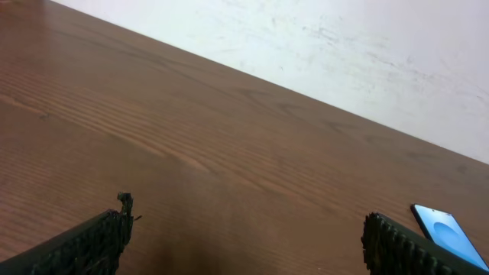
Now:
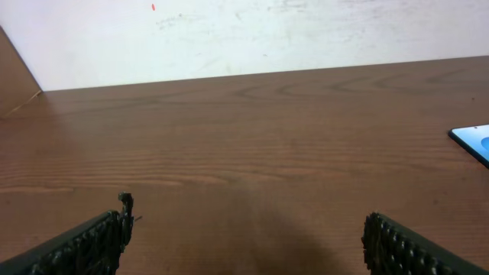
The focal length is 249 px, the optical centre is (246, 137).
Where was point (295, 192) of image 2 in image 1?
[269, 207]
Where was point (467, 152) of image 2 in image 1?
[419, 228]
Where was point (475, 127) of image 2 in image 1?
[433, 210]
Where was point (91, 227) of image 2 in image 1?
on the gripper
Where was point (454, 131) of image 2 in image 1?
[416, 206]
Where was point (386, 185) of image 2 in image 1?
[349, 231]
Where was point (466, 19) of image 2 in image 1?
[454, 116]
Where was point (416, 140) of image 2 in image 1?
[384, 202]
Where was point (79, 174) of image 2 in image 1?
[58, 102]
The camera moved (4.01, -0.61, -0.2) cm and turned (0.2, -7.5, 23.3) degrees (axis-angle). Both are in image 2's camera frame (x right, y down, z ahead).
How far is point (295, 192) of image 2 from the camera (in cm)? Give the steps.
In image 1: (269, 207)
Lens distortion: small
Corrected for the turn = (269, 207) rotated by (-0.2, 7.5, -23.3) degrees = (329, 188)
Parallax in x = 329 - 295 = 34 px
Pixels from centre = 329 - 246 = 83 px
Depth = (focal length × move right - pixels from centre × move ahead) / parallax = (249 × 4.01 - 83 × (-0.2)) / 34 = (998.49 - (-16.6)) / 34 = 1015.09 / 34 = 29.9 cm
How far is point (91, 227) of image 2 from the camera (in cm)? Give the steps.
In image 1: it moves with the camera, so can't triangulate
Depth by eye ≈ 7.8 cm
